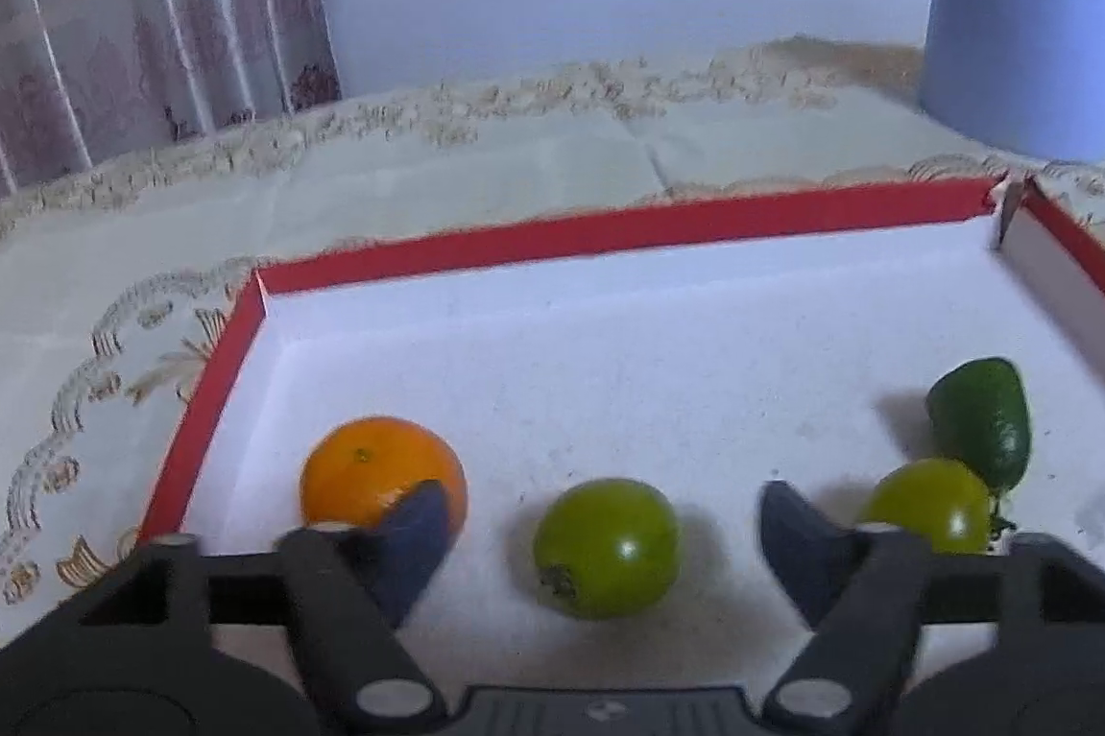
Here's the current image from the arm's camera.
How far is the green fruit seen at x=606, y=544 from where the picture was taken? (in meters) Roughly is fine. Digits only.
0.15
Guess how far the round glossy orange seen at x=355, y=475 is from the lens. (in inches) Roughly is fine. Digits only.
6
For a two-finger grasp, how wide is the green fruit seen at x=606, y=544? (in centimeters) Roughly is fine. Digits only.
3
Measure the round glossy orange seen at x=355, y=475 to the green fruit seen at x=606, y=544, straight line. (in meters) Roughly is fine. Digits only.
0.06
